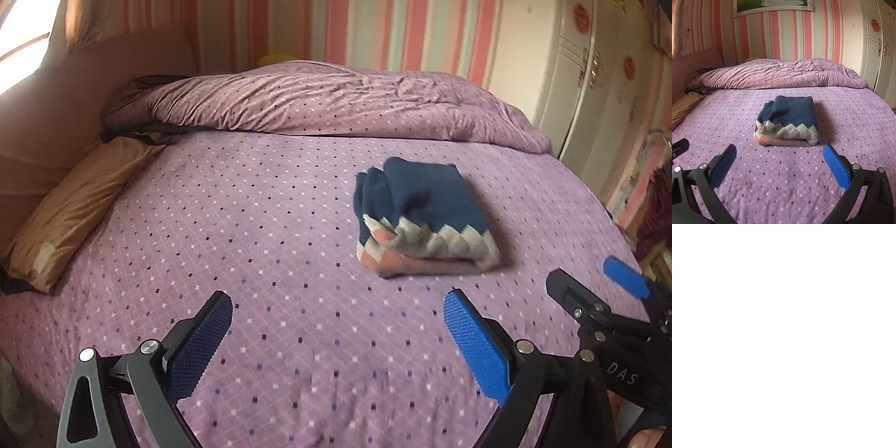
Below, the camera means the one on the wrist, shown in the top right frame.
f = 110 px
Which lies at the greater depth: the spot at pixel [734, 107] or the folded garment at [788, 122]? spot at pixel [734, 107]
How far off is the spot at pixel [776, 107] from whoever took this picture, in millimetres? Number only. 490
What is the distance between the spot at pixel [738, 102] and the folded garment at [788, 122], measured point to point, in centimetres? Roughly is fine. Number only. 48
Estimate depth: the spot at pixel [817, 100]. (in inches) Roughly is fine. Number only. 28
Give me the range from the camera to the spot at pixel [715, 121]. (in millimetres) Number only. 560
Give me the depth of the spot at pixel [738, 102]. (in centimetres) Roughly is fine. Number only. 73
